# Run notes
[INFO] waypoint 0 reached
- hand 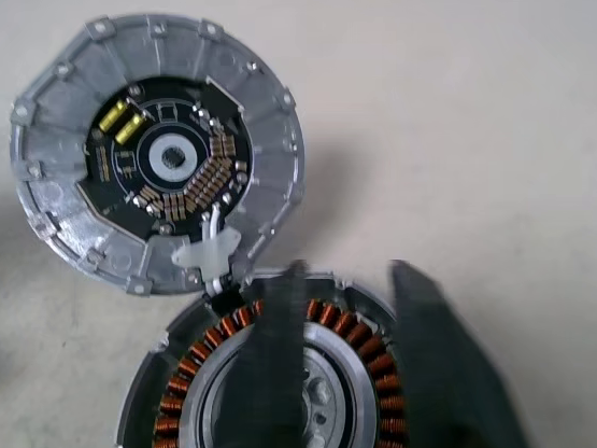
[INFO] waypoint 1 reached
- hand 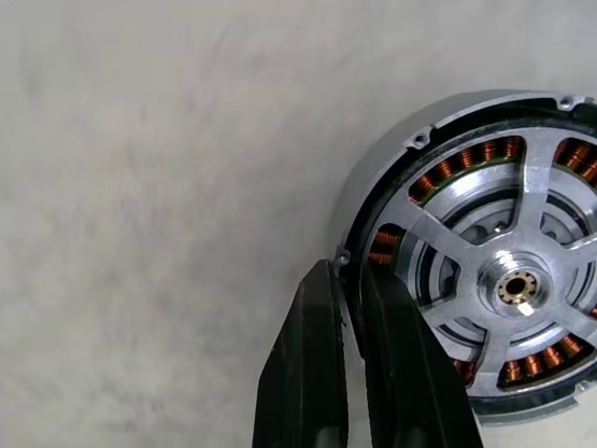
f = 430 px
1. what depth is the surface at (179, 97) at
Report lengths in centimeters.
Roughly 12.1 cm
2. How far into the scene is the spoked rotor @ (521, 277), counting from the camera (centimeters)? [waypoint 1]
Roughly 9.3 cm
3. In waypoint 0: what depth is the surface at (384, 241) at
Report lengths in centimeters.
Roughly 15.3 cm
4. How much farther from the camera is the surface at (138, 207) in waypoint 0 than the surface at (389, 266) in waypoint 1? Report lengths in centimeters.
2.3 cm
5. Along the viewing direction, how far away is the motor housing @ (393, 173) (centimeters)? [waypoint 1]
Roughly 9.5 cm
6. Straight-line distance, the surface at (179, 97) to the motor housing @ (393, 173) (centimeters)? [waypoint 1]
Roughly 6.6 cm
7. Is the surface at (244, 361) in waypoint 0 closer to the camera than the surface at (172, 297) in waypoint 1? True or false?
True
